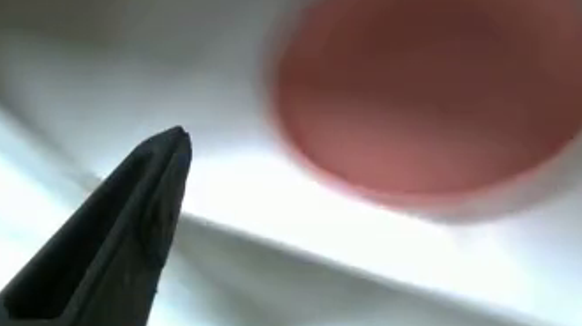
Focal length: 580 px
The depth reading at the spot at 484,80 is 244 mm.
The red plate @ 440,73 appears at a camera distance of 253 mm.
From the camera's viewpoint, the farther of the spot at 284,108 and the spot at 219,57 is the spot at 219,57.
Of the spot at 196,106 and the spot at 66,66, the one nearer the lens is the spot at 196,106.
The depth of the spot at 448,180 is 228 mm.
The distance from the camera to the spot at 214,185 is 285 mm.
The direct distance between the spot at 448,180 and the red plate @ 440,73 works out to 54 mm.
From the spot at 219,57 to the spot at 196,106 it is 32 mm.
